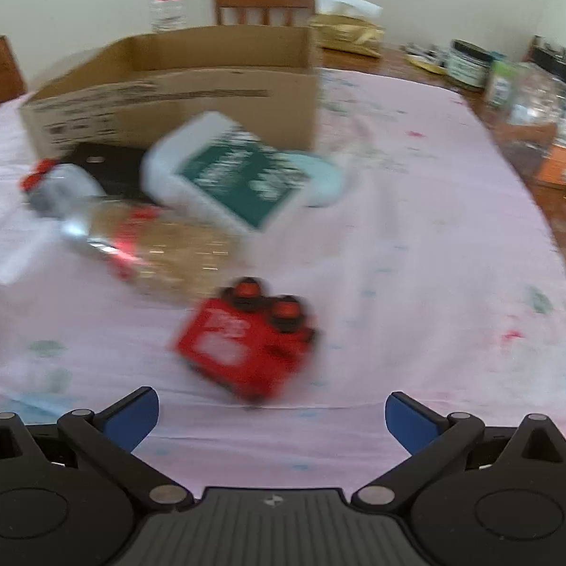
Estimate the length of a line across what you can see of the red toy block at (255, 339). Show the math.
Real span ≈ 5.2 cm
Endpoints: (199, 305), (301, 367)
Apparent span = √((301 - 199)² + (367 - 305)²) = 119 px
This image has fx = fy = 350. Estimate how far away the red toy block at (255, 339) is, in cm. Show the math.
Depth = focal length × real span / apparent span = 350 × 5.2 / 119 = 15.3 cm
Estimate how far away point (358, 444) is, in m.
0.147
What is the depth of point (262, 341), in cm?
14.7
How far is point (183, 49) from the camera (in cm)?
35.9
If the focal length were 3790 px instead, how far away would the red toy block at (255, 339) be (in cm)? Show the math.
Depth = focal length × real span / apparent span = 3790 × 5.2 / 119 = 165.6 cm
